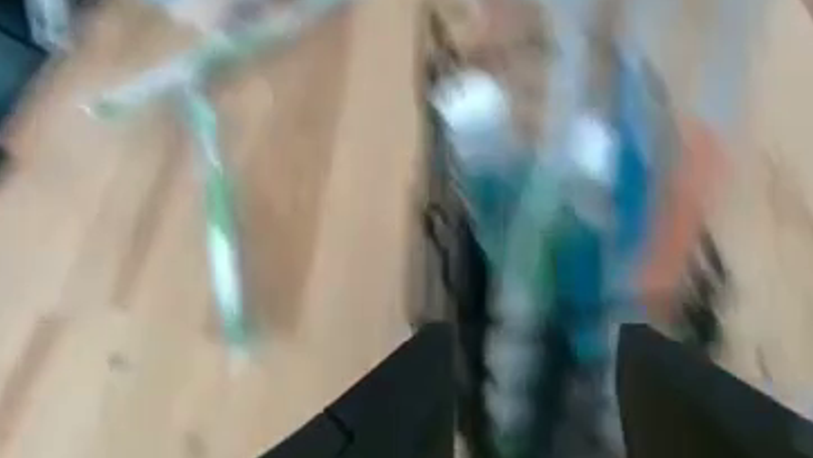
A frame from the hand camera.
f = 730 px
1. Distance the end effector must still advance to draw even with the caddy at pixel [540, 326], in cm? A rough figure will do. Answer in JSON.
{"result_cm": 8}
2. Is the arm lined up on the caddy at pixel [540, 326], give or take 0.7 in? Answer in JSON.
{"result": false}
